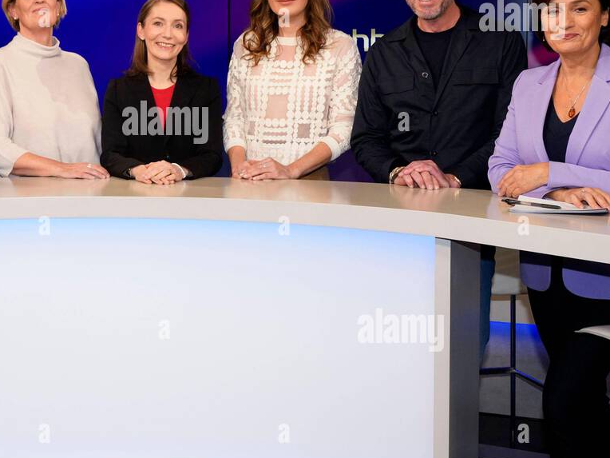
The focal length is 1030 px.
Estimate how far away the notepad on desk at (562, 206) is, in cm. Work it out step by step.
Endpoints: (503, 202), (608, 211)
Physical size ~ 22.7 cm
Size in the image = sqrt((608 - 503)**2 + (211 - 202)**2) = 105 px
Depth = focal length * physical size / size in the image = 1030 * 22.7 / 105 = 222.7 cm
